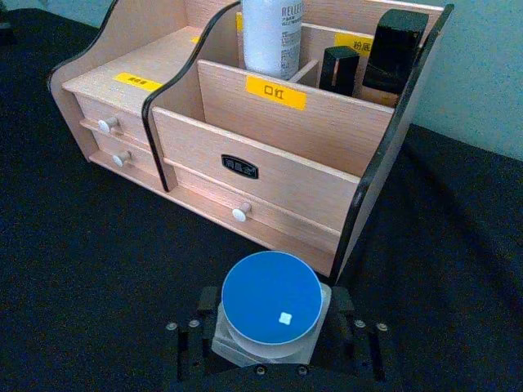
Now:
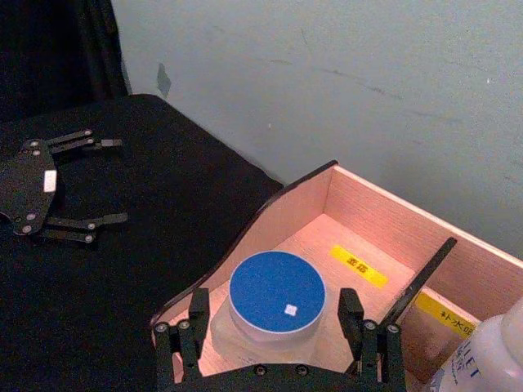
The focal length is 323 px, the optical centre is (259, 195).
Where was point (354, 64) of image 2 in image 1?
out of view
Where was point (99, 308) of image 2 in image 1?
[17, 141]
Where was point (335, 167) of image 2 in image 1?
out of view
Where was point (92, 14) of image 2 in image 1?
out of view
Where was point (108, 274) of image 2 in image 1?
[19, 123]
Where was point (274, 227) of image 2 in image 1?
[140, 19]
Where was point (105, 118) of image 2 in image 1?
out of view
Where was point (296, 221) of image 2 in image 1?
[161, 23]
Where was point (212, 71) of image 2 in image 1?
out of view
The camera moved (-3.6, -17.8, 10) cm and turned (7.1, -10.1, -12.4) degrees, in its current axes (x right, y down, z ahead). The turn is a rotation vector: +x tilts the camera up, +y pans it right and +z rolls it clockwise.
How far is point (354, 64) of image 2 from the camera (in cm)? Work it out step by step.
In image 1: out of view, so can't triangulate
Depth by eye ≈ 32.0 cm
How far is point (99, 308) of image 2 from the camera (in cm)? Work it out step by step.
In image 1: (17, 141)
Lens distortion: small
With the camera's turn undone = (17, 141) rotated by (-7.1, 10.1, 12.4) degrees = (110, 146)
Disparity in y = 146 - 308 = -162 px
Pixels from centre = 146 - 195 = -49 px
Depth = (focal length · move down - pixels from centre · move ahead) / disparity = (323 · (-17.8) - (-49) · 10) / (-162) = (-5749.4 - (-490)) / (-162) = -5259.4 / (-162) = 32.5 cm
